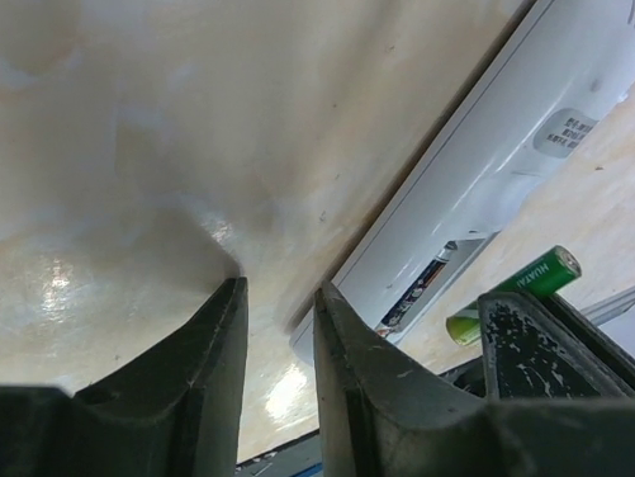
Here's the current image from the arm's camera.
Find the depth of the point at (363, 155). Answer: 137 mm
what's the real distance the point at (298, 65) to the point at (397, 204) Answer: 65 mm
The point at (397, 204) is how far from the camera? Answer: 157 mm
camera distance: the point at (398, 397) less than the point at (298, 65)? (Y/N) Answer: Y
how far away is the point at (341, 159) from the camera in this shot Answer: 133 mm
